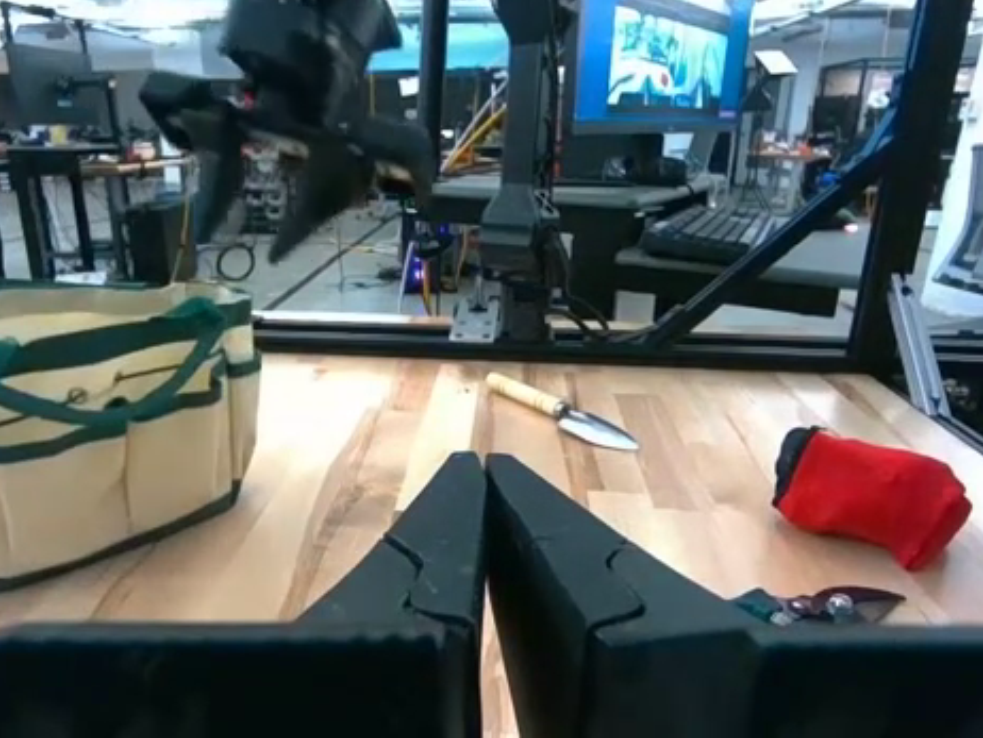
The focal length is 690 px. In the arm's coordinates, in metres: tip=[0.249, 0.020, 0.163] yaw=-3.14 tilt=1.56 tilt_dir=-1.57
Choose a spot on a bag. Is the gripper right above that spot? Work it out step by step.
Bag: pixel (54, 441)
Where the gripper would land: below the image
Error right in the image ≈ -0.196 m
Error up in the image ≈ 0.211 m
Image right, in the arm's axes = (cos(yaw), sin(yaw)) = (cos(-3.14), sin(-3.14)) = (-1.000, -0.002)
Image up, in the arm's axes = (-sin(yaw), cos(yaw)) = (0.002, -1.000)
Move = error right · image right + error up · image up = -0.196 · (-1.000, -0.002) + 0.211 · (0.002, -1.000) = (0.196, -0.211) m
New position = tip + move = (0.249, 0.020) + (0.196, -0.211) = (0.445, -0.191) m
Distance to move = √(0.196² + (-0.211)²) = 0.288 m
Lined up (within 0.02 m)? 0.288 ≥ 0.02, so no
